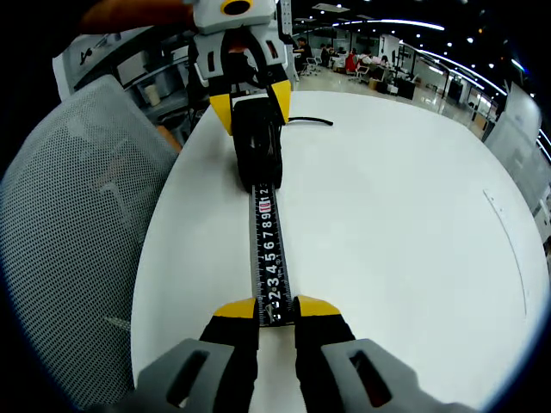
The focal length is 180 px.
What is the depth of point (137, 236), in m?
0.169
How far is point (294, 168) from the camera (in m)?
0.220
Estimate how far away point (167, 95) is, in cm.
90.0
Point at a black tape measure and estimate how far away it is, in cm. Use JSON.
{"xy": [274, 297], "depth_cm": 11.2}
